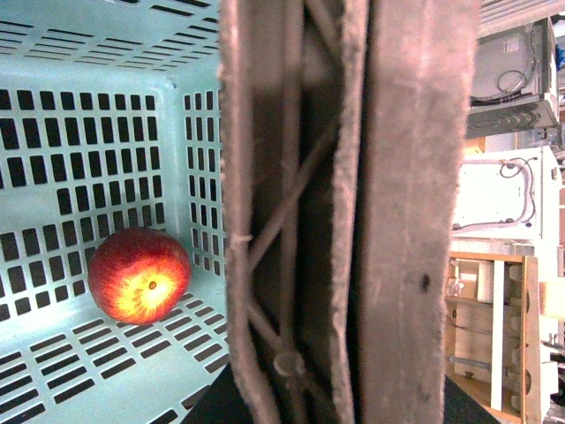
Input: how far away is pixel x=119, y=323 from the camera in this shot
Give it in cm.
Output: Somewhere near 30.0 centimetres.
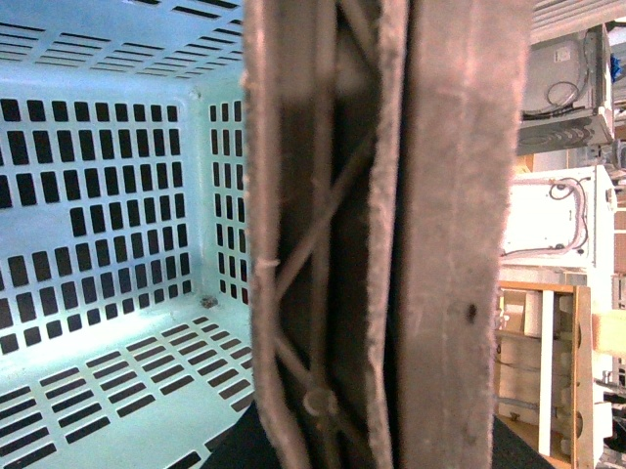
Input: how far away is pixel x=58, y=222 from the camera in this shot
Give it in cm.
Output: Somewhere near 27.2 centimetres.
